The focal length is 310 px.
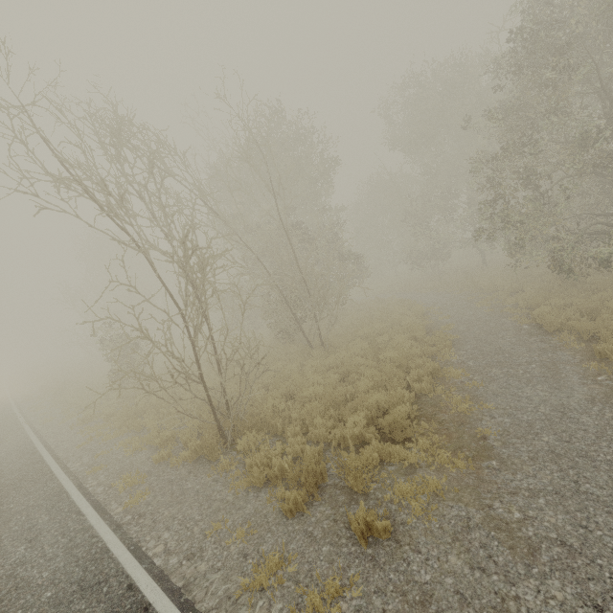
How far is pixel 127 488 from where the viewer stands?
719 cm

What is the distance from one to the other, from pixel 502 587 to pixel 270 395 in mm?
6743

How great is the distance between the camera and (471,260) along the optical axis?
3161cm

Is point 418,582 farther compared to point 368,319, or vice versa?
point 368,319

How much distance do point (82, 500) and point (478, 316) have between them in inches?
593

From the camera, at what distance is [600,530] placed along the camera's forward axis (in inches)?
144

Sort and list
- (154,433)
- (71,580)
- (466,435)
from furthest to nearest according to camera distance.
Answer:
(154,433), (466,435), (71,580)

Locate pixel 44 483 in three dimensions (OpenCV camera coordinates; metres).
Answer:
(-6.95, 4.69, 8.13)

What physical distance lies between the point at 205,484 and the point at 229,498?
945 mm

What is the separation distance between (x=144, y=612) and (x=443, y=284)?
2350cm

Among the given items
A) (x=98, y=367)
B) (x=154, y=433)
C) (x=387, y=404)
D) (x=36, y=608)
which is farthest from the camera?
(x=98, y=367)

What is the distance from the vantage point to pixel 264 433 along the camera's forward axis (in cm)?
793

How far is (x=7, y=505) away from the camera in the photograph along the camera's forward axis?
742 cm

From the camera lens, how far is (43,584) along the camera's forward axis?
473 centimetres

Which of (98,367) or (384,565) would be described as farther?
(98,367)

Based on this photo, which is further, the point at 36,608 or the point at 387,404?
the point at 387,404

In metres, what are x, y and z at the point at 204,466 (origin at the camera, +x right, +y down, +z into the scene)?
(-2.40, 3.78, 7.22)

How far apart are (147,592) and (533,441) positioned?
663 centimetres

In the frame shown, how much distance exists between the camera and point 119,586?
439cm

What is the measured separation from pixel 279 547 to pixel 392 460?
97.2 inches

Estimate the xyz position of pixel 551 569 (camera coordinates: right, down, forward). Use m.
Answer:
(2.69, 2.89, 3.37)

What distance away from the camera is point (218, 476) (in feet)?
22.0
